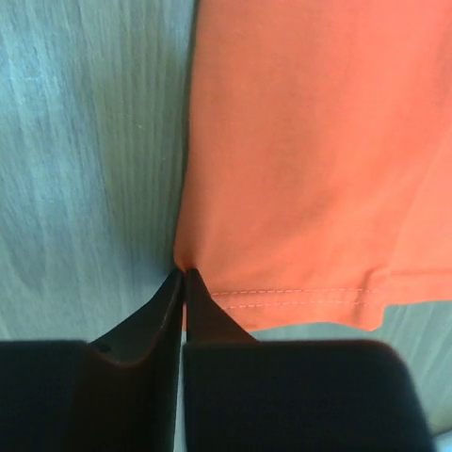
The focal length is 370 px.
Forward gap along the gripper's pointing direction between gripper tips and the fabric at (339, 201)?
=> 1.8 centimetres
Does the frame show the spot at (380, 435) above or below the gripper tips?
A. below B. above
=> A.
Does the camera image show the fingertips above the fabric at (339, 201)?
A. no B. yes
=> A.
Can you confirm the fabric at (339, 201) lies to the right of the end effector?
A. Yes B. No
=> A.
